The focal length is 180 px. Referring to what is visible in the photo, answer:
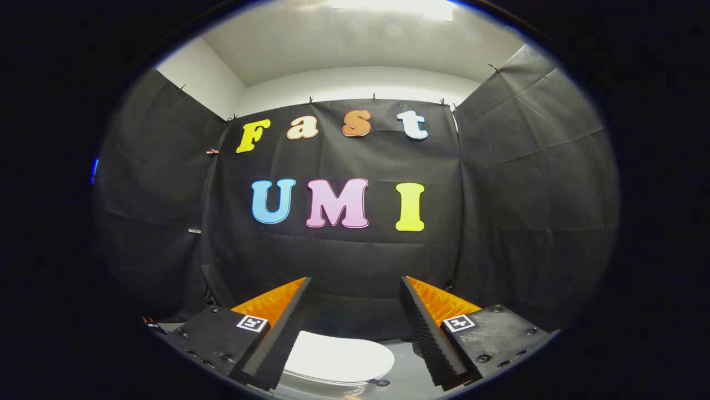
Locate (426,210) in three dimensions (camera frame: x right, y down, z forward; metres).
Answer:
(0.363, 0.020, 0.957)

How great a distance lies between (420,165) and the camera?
3.331ft

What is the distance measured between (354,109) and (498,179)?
3.567 feet

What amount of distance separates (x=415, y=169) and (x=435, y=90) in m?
1.05

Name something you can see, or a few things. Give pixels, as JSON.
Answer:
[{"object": "bright light", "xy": [393, 4]}, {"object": "white toilet lid", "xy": [338, 358]}, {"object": "small dark fitting", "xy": [380, 382]}, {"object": "pale grey floor", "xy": [408, 361]}]

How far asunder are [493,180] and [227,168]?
1.77m

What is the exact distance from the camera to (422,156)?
3.376 ft

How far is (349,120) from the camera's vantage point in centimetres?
112.6

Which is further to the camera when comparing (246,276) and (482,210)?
(246,276)

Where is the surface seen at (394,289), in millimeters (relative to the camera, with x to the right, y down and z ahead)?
(187, 509, 888)

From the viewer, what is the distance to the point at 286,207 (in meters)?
1.01

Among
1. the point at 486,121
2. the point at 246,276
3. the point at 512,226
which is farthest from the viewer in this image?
the point at 246,276

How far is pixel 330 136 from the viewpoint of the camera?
110.3 centimetres

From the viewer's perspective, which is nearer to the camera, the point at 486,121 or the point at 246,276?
the point at 486,121

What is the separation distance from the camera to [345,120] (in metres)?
1.13

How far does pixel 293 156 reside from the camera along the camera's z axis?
1.08 m

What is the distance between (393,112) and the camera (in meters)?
1.12

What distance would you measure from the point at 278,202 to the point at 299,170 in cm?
25.8
